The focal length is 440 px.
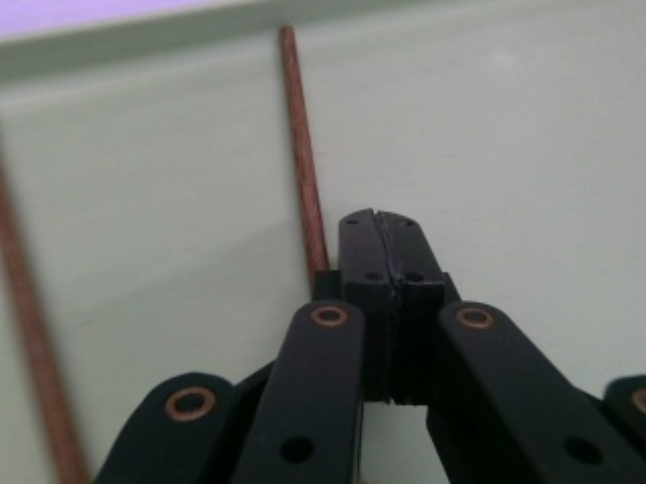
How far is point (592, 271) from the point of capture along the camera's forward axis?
12.6 centimetres

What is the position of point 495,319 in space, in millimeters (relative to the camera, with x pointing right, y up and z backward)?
(28, -13, -71)

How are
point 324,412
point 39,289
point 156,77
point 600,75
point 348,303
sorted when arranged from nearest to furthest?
point 324,412, point 348,303, point 39,289, point 156,77, point 600,75

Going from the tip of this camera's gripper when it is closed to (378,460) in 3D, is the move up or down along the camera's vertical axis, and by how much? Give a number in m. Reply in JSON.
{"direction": "down", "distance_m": 0.048}

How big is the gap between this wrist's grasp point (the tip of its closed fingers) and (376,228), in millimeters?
16

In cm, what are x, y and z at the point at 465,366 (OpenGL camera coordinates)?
(2.0, -1.8, -6.2)

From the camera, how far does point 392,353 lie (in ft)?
0.264

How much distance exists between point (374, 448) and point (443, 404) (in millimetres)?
35

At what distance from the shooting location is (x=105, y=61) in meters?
0.118

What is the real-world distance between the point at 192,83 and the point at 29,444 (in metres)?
0.095

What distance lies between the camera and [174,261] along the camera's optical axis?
0.106 meters

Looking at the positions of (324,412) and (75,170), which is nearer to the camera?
(324,412)

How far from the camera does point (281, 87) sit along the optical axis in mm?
128

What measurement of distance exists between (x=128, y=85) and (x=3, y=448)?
0.090 metres

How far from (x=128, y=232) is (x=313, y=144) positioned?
0.178 feet

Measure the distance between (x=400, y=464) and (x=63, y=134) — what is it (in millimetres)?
115

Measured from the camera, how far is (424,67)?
0.142 m

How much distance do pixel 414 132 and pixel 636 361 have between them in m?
0.090

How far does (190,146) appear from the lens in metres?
0.117

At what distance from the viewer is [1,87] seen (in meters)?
0.111

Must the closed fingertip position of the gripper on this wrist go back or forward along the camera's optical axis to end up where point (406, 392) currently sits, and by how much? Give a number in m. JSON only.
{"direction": "back", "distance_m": 0.029}

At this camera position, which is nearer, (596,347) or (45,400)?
(45,400)

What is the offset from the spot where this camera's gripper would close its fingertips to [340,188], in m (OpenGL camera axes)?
(-0.007, 0.017, -0.009)

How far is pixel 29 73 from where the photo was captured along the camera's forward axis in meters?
0.112

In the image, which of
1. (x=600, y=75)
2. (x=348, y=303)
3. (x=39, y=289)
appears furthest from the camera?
(x=600, y=75)

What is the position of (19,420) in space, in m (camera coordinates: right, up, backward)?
(-0.062, -0.036, -0.089)

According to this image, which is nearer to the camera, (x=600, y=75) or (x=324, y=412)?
(x=324, y=412)
